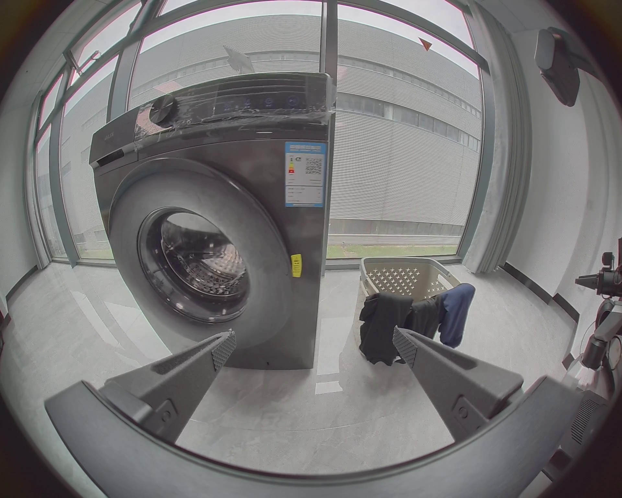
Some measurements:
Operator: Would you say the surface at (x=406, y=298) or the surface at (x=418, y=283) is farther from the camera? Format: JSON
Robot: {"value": "surface at (x=418, y=283)"}
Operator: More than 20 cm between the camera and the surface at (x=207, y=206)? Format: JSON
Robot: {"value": true}
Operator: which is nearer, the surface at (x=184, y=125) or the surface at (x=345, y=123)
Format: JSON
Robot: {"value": "surface at (x=184, y=125)"}
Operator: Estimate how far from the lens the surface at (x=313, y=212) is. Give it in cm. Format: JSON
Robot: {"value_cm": 29.6}
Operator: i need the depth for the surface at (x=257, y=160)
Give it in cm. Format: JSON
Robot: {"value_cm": 24.8}
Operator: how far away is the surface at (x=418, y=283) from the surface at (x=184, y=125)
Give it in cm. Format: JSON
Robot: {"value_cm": 95.0}
